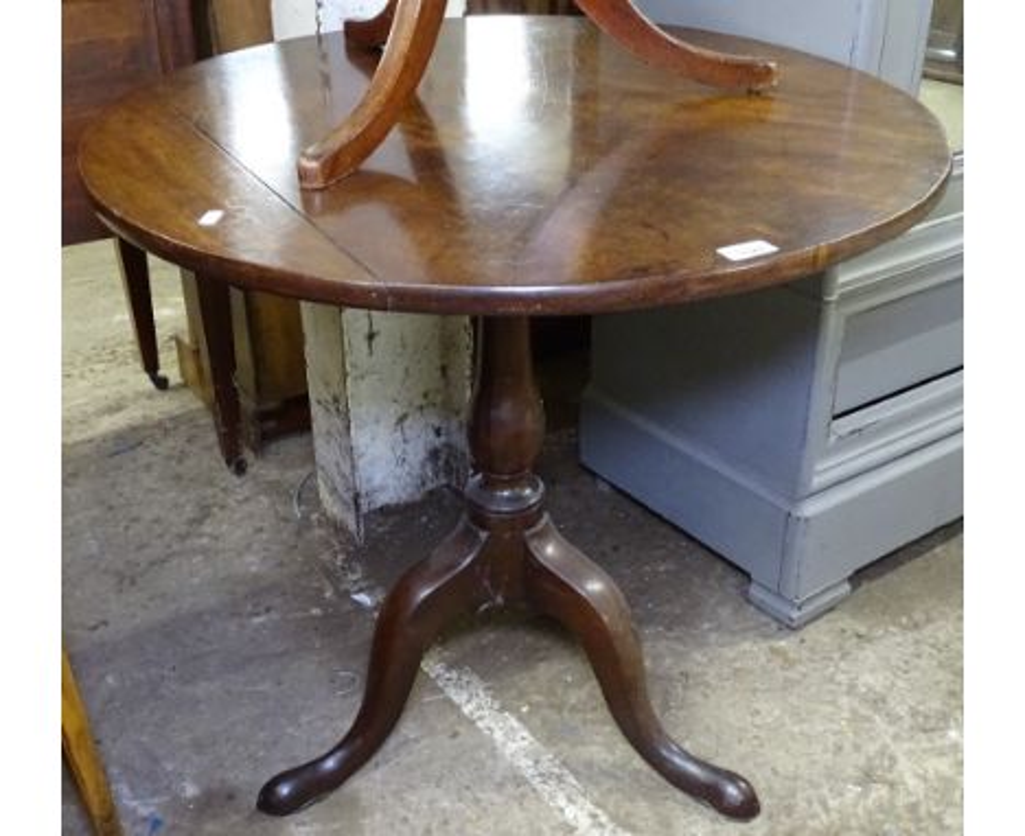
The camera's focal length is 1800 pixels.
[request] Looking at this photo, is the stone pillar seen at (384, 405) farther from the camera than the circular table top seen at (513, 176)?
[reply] yes
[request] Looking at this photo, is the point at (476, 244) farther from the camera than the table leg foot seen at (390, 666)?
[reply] no
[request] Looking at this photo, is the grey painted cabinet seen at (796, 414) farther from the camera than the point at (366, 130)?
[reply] yes
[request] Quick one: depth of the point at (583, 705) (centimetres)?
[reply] 207.6
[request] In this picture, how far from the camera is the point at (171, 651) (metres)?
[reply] 2.165
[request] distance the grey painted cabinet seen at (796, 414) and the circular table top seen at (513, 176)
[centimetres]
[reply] 60.6
